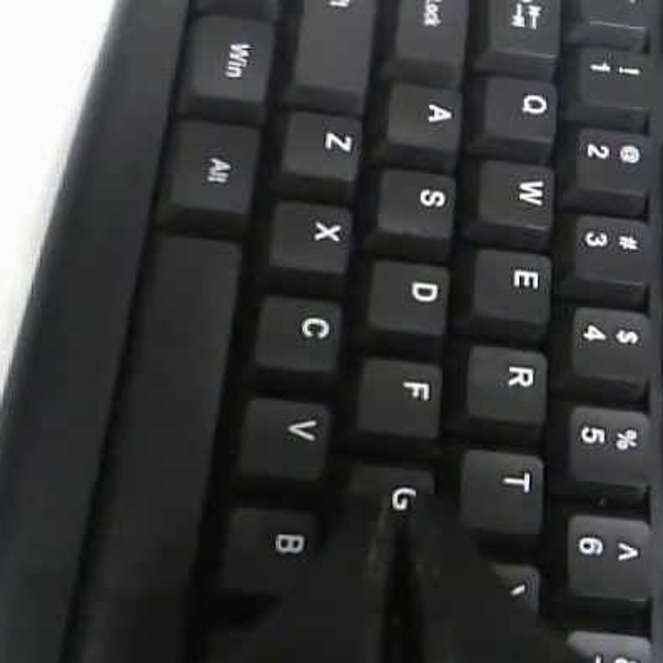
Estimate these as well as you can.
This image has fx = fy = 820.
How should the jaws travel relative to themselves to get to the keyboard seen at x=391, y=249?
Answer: left: 0.0 centimetres, up: 4.1 centimetres, forward: 5.0 centimetres
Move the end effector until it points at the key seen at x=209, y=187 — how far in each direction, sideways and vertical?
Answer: left: 3.4 centimetres, up: 5.1 centimetres
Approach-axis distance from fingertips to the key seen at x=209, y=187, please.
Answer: 5.3 centimetres
